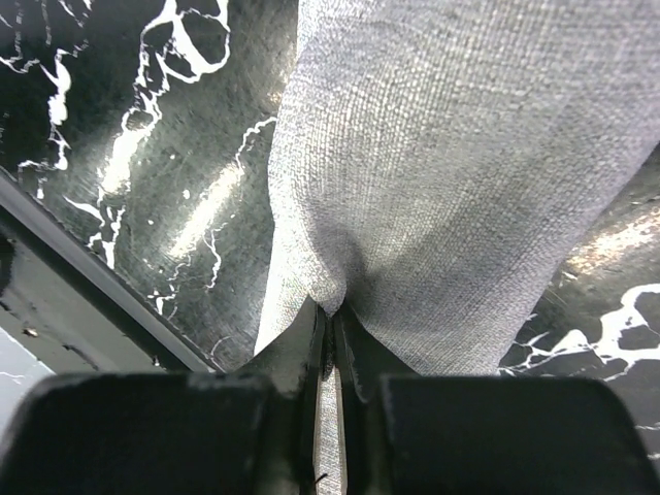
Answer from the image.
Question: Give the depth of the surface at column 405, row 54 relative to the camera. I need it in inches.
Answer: Approximately 3.6 in.

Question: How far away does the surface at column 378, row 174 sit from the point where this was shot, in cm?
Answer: That's 11.0 cm.

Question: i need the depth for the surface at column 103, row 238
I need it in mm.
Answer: The camera is 198 mm from the surface at column 103, row 238.

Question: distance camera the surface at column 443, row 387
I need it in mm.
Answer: It's about 33 mm away.

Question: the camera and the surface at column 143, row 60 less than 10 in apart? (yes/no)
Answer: Yes.

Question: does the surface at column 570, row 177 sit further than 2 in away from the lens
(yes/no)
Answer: Yes.

